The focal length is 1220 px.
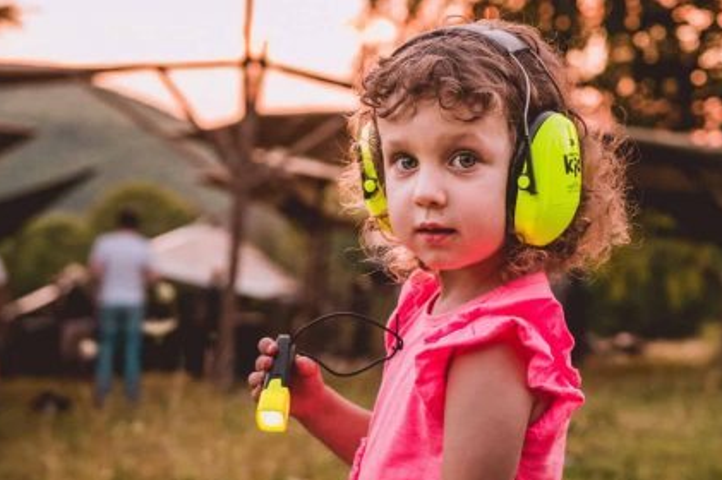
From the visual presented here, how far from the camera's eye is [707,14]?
15312mm

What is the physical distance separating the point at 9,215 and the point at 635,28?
9413mm

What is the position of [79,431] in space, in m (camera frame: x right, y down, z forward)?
(-2.05, 1.40, 9.14)

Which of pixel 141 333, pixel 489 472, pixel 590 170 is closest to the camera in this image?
pixel 489 472

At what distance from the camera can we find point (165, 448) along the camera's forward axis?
7752 millimetres

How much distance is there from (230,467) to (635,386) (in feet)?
26.5

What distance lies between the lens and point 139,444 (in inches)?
324

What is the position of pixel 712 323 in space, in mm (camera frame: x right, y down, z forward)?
(16771, 3990, 57181)

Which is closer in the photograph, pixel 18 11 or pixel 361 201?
pixel 361 201

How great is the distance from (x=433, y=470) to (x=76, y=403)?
33.5ft

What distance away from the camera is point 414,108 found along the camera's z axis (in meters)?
1.73

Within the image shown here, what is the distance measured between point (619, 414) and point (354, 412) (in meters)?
8.94

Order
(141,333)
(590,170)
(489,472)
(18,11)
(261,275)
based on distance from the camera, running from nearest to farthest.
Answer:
(489,472) → (590,170) → (141,333) → (18,11) → (261,275)

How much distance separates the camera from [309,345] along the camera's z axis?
15.8m

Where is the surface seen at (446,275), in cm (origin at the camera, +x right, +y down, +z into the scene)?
(13, 5, 189)

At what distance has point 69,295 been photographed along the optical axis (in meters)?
16.9

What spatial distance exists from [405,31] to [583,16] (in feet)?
9.97

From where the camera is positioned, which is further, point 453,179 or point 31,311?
point 31,311

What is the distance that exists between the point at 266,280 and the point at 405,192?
756 inches

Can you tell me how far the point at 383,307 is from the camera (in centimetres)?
2280

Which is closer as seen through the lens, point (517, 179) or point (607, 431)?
point (517, 179)

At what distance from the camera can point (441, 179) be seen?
171cm

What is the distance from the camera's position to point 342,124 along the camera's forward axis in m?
12.2
